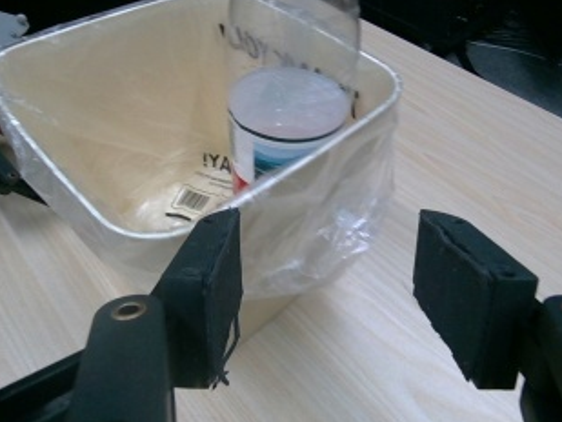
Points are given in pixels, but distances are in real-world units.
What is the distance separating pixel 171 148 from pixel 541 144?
358mm

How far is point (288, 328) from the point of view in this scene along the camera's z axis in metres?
0.26

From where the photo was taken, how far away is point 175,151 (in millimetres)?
313

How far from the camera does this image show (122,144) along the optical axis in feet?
0.89

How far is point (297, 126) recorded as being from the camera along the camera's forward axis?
0.579 feet

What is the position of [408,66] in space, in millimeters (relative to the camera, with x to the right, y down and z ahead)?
(155, -175, 473)

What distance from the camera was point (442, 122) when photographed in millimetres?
405

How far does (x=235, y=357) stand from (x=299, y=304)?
0.178 ft

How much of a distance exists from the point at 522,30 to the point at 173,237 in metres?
2.28

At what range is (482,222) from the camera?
0.32m

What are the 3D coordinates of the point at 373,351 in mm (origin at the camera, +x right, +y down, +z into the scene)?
(59, 90, 250)

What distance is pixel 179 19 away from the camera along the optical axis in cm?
25.3

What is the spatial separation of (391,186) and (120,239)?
0.465 feet

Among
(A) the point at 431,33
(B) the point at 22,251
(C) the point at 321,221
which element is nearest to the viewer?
(C) the point at 321,221

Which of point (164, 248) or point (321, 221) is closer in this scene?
point (164, 248)

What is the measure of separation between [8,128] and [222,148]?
7.24 inches

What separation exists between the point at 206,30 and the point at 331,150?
0.16 meters

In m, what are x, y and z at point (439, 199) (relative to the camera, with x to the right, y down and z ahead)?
(0.137, -0.010, 0.337)

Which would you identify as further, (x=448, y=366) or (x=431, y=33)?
(x=431, y=33)

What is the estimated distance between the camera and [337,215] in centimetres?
20.1

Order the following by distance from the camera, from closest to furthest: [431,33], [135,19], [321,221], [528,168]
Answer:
[321,221] < [135,19] < [528,168] < [431,33]

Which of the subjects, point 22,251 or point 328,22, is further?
point 22,251

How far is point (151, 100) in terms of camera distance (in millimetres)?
272
